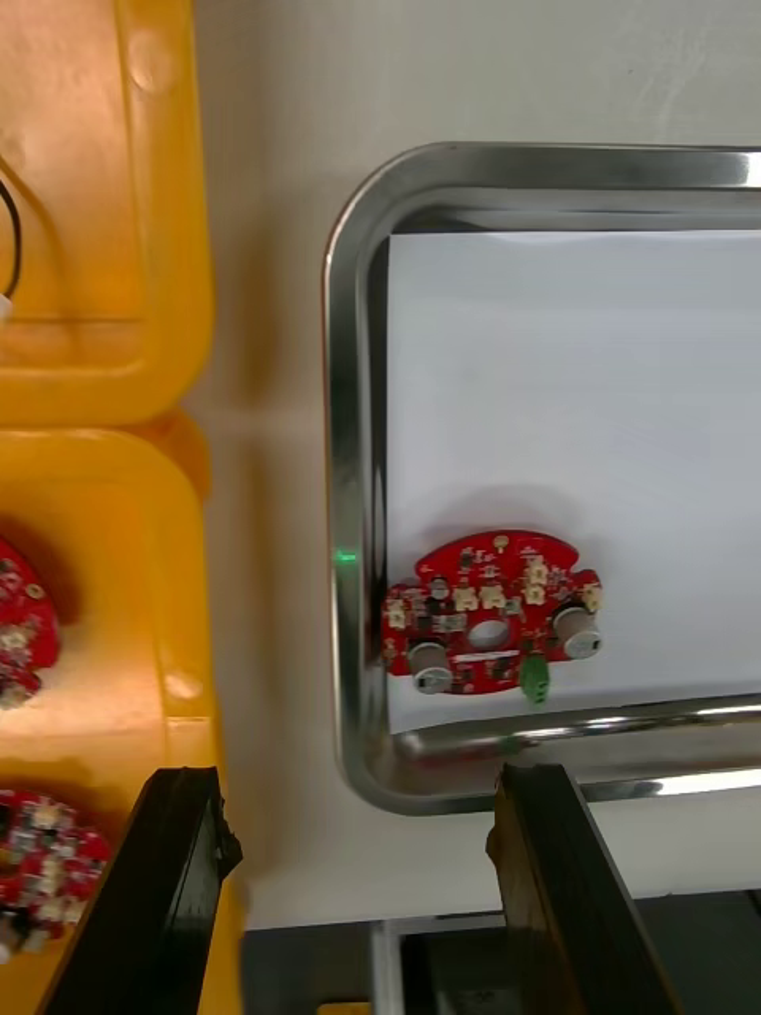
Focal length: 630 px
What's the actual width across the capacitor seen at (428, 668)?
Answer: 1.5 centimetres
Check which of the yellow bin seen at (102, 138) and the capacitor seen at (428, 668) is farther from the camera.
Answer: The capacitor
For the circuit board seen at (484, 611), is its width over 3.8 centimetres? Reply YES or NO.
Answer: YES
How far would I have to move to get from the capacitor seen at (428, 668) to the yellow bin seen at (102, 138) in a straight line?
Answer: 21.6 centimetres
